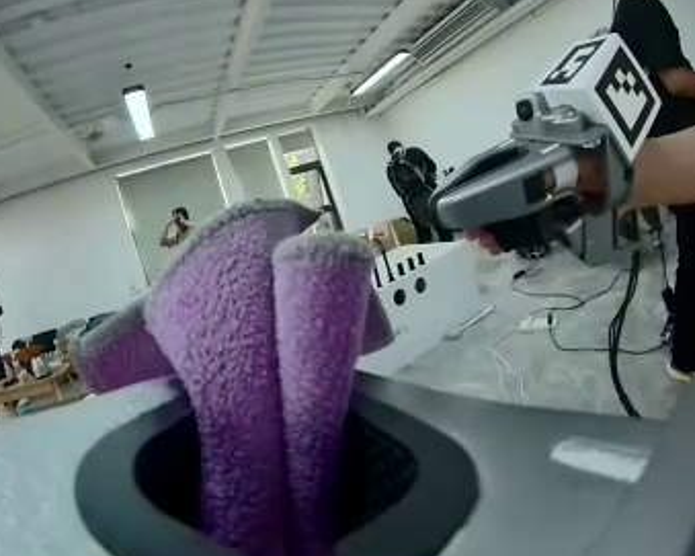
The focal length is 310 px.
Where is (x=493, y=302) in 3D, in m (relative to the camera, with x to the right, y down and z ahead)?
(1.214, 0.228, 2.651)

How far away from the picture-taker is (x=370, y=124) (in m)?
5.338

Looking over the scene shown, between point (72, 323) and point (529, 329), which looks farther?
point (72, 323)

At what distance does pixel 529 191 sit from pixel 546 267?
126.97 inches

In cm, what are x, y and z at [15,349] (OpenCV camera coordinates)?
(-443.8, 131.7, 281.8)

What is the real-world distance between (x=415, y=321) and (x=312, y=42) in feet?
9.806

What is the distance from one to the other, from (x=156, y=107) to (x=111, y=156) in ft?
4.380

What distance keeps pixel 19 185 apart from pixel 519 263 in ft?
20.787

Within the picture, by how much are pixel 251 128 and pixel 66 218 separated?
10.564ft

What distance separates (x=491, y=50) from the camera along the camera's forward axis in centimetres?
343.7

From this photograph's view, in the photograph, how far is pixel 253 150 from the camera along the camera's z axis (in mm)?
4630

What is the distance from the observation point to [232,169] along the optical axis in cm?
445.9

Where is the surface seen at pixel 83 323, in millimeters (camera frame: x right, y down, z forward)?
(-3455, 793, 3253)

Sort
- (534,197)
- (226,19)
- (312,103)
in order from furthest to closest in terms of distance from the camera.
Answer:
(312,103), (226,19), (534,197)

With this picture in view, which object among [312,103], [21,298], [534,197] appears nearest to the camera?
[534,197]

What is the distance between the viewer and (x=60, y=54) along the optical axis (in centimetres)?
123.4

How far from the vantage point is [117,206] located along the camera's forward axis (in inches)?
141.72

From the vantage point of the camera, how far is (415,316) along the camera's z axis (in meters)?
2.239

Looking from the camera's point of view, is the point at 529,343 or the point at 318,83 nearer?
the point at 529,343

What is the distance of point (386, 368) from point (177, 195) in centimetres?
387.3

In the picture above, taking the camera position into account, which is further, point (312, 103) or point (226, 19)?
point (312, 103)

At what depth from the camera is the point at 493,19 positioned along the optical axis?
2.931 meters

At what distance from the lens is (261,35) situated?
2292 millimetres
